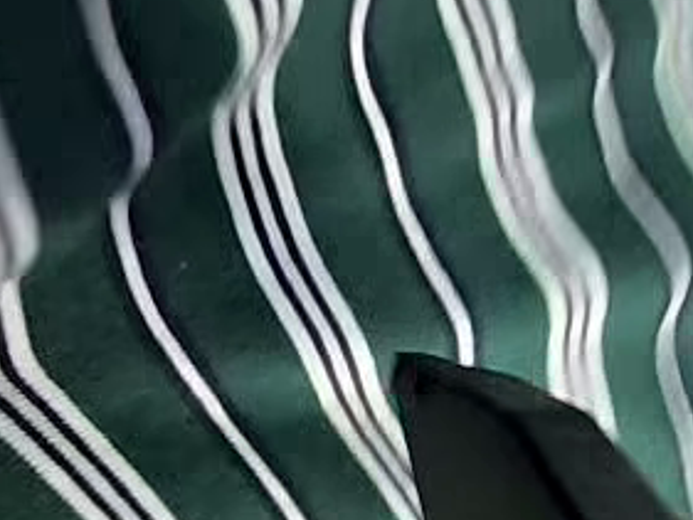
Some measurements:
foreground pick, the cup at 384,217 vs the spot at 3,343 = no cup visible
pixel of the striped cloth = 418,16
